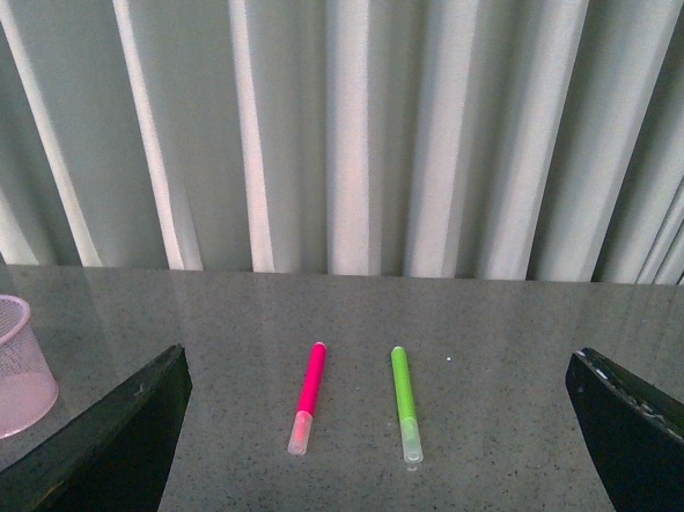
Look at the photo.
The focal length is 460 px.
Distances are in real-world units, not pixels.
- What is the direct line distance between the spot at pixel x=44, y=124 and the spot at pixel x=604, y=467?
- about 64.0 centimeters
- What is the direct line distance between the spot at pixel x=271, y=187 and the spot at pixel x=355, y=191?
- about 10.9 centimeters
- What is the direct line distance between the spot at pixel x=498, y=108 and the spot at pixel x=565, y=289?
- about 26.2 centimeters
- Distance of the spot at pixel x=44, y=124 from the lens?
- about 54.1 centimeters
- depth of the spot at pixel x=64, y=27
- about 51.0 centimeters
